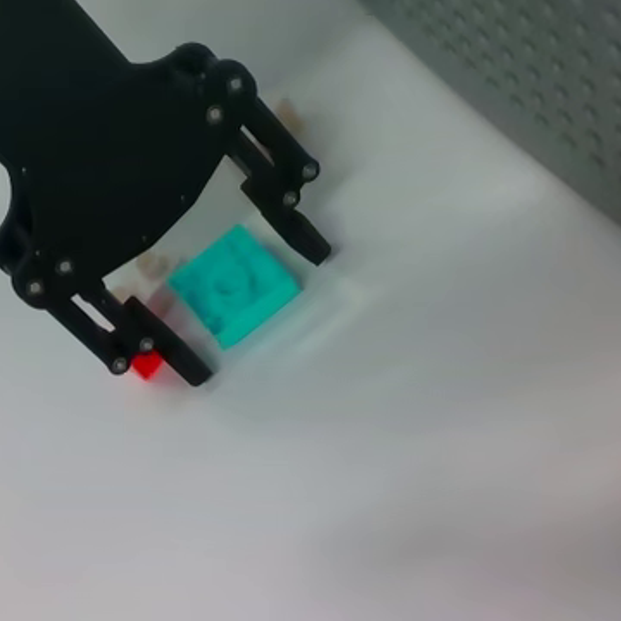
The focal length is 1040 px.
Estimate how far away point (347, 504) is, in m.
0.29
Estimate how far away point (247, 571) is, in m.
0.29
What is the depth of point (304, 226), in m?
0.34
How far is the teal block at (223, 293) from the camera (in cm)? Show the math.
Actual size ≈ 3.1 cm
Endpoints: (196, 317), (270, 254)
Size in the image = √((270 − 196)² + (317 − 254)²) = 97 px
Distance = focal length × actual size / size in the image = 1040 × 3.1 / 97 = 33.2 cm
